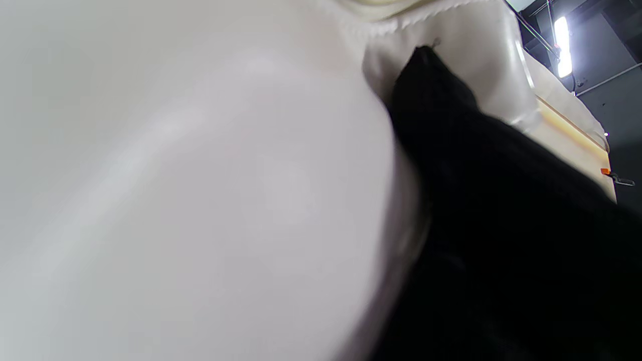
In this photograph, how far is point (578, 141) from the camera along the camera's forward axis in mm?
756
